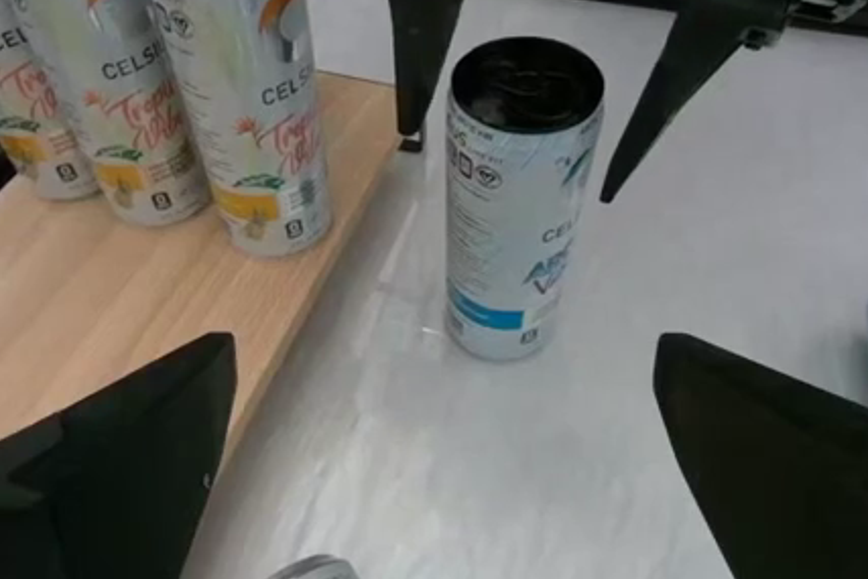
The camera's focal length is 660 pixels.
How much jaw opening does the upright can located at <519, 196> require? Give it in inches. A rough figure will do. 2
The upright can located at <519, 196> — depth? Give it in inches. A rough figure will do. 9
